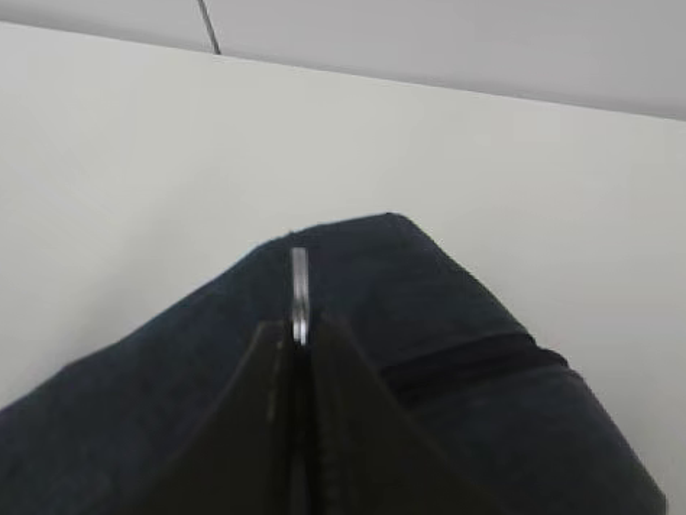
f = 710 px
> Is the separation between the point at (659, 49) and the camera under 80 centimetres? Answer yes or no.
Yes
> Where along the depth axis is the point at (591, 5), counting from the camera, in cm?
About 40.5 centimetres
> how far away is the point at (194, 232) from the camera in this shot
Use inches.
About 18.4 inches
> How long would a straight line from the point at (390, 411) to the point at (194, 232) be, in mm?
About 392 millimetres
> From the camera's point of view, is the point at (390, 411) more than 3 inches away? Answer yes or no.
Yes
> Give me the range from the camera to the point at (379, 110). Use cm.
About 50.3 centimetres
